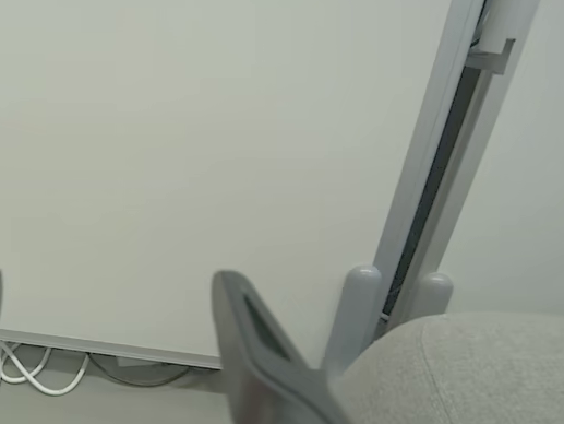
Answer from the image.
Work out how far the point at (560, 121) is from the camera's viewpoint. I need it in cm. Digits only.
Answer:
64.9
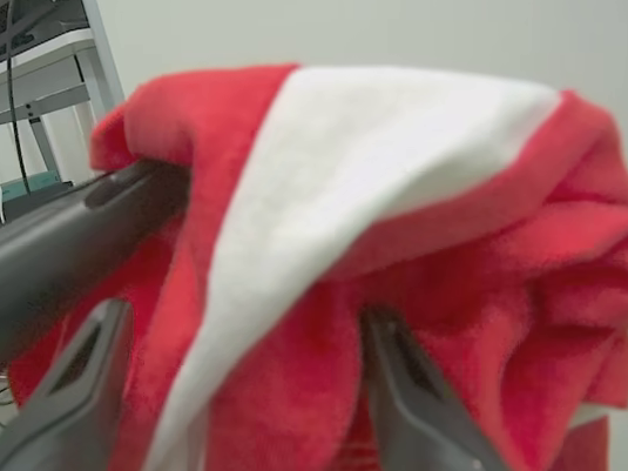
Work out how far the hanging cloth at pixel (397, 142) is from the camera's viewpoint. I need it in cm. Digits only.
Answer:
7.3
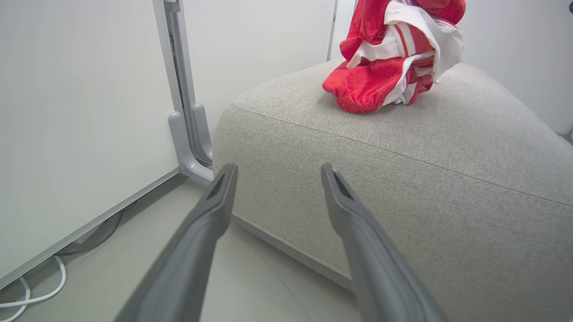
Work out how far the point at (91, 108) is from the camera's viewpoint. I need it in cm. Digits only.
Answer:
40.2
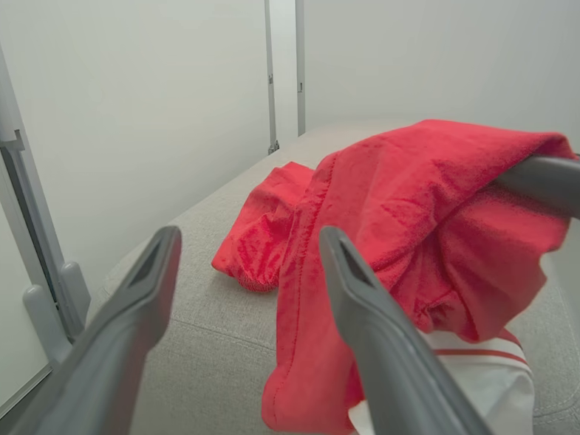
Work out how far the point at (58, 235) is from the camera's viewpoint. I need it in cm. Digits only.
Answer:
63.9
